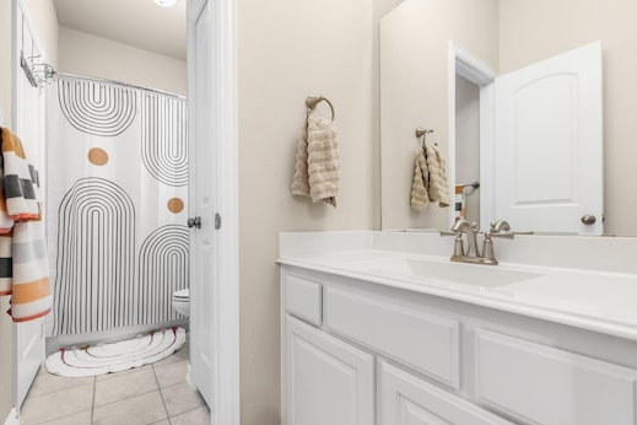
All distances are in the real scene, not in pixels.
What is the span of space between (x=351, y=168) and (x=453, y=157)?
1.45ft

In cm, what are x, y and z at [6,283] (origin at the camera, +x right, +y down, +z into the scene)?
(-109, 25, 110)

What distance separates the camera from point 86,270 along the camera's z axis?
2340mm

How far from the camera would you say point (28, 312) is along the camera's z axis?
3.57ft

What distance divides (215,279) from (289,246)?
0.31m

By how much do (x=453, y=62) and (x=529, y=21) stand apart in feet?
0.91

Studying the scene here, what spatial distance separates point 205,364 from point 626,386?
5.18 ft

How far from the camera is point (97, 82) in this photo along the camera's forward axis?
2422 mm

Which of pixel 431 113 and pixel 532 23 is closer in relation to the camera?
pixel 532 23

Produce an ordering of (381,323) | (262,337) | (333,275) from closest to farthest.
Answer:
(381,323)
(333,275)
(262,337)

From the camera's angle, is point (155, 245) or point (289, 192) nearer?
point (289, 192)

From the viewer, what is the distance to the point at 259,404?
1228mm

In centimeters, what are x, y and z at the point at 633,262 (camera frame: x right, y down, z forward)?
(81, 13, 84)

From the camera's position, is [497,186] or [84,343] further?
[84,343]

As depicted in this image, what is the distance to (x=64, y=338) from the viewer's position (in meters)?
2.29

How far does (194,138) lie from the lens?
176cm

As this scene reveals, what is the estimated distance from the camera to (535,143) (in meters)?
1.03

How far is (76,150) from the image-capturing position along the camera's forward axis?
7.68ft

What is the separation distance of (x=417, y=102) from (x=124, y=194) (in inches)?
88.5

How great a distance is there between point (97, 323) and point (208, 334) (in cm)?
139

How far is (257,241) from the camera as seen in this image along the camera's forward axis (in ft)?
4.06

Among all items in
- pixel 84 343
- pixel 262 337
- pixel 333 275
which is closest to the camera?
pixel 333 275

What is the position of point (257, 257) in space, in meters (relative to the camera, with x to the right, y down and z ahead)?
(-0.24, 0.18, 1.24)
